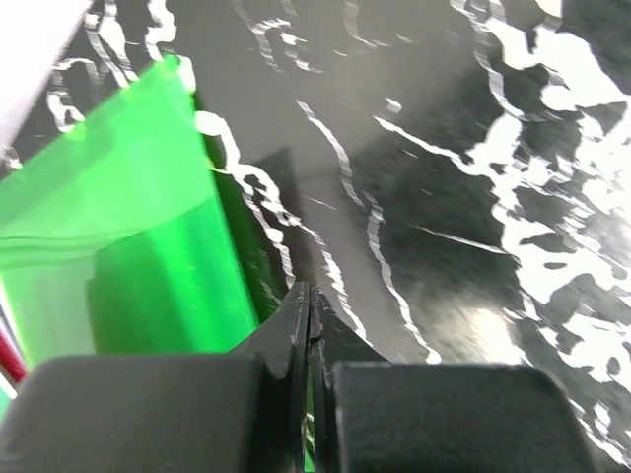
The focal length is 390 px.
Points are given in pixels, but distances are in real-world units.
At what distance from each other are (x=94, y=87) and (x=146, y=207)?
8.4cm

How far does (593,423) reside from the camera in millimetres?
150

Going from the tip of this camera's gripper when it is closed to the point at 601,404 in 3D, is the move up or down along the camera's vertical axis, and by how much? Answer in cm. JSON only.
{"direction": "down", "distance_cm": 4.4}

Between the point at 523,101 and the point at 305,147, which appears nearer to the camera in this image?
the point at 523,101

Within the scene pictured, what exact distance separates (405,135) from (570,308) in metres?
0.092

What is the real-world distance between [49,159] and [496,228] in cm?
31.0

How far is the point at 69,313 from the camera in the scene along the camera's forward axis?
336 mm

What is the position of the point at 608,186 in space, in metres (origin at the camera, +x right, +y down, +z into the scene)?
(0.099, -0.018, 0.129)

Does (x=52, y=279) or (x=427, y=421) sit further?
(x=52, y=279)

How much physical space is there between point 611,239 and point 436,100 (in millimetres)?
80

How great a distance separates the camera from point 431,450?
29 mm

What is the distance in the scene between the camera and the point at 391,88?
156 mm

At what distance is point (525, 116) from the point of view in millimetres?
136

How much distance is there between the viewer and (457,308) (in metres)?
0.166

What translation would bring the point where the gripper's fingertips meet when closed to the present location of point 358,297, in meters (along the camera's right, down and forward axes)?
(0.022, 0.009, 0.039)

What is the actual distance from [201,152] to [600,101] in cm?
18.1

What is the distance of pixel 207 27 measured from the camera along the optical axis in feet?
0.629

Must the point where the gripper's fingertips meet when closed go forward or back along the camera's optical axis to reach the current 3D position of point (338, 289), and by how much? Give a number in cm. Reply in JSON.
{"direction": "forward", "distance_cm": 4.4}

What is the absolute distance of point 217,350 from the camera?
250 millimetres

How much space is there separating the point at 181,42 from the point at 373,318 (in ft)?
0.573

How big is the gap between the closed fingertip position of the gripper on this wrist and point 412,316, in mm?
56

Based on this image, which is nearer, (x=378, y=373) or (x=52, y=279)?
(x=378, y=373)

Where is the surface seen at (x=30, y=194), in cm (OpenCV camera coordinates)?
(-23.7, -3.8, 31.4)

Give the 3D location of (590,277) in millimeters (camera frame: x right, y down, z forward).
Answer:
(99, 14, 139)

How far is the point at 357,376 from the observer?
35mm

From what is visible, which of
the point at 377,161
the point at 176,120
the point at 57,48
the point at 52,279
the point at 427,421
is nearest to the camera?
the point at 427,421

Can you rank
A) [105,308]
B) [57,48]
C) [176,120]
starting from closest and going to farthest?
1. [176,120]
2. [57,48]
3. [105,308]
